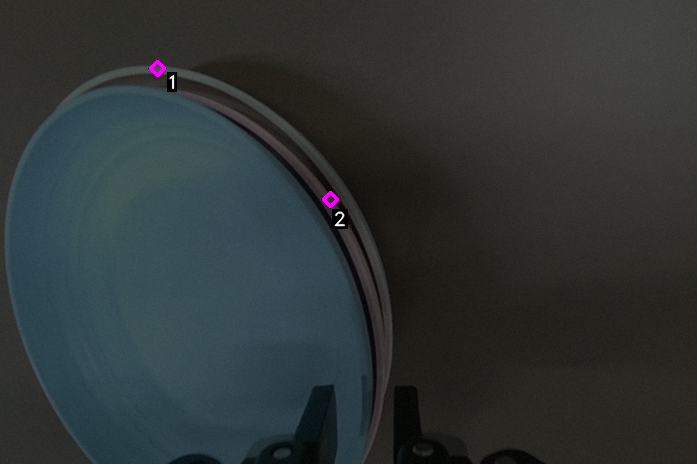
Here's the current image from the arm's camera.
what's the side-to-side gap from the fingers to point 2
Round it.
left: 1cm
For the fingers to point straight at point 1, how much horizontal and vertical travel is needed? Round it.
left: 9cm / up: 13cm
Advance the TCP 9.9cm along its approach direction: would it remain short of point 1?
no
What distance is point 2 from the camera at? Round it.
about 17cm
